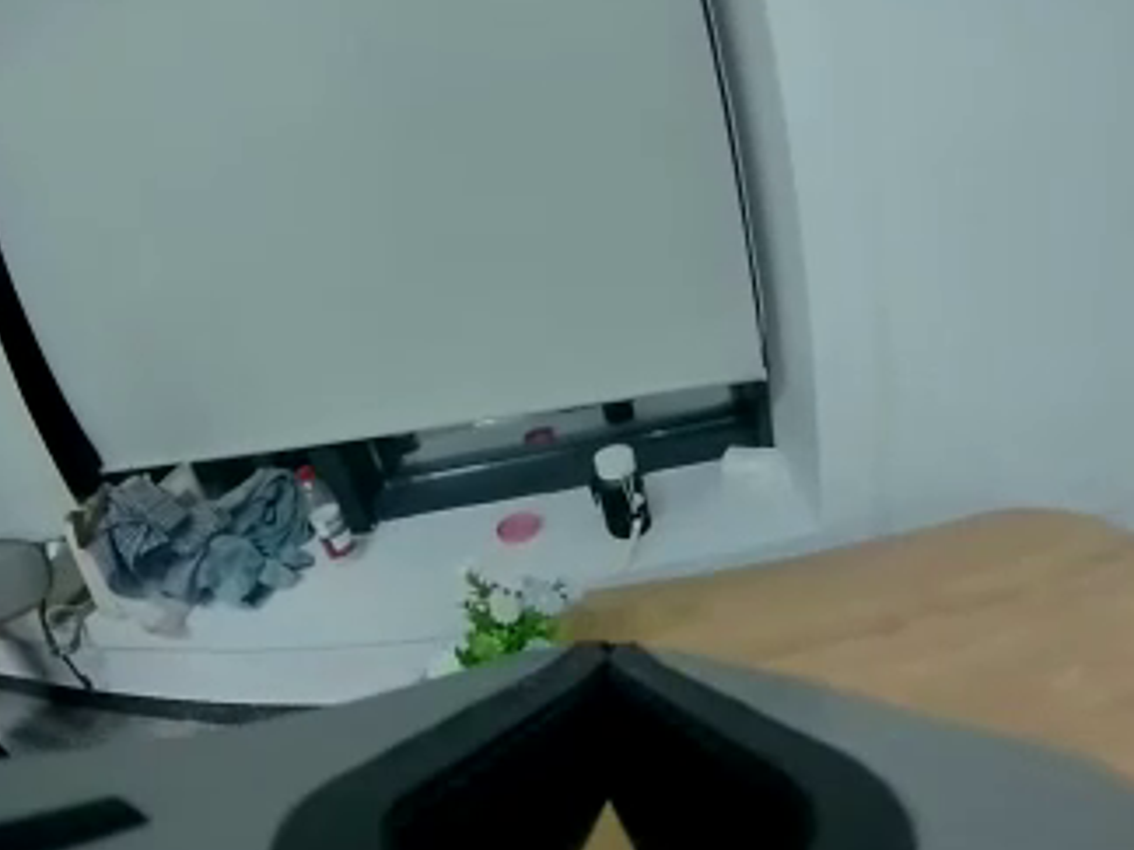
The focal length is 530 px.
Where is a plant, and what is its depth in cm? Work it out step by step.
Location: (512, 617)
Edges: (466, 617), (557, 625)
Size in the image = sqrt((557 - 466)^2 + (625 - 617)^2) = 91 px
True size: about 8.9 cm
Distance from the camera = focal length * true size / size in the image = 530 * 8.9 / 91 = 51.8 cm
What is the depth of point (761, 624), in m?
0.592
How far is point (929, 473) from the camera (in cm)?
77.1
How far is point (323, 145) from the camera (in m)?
0.782
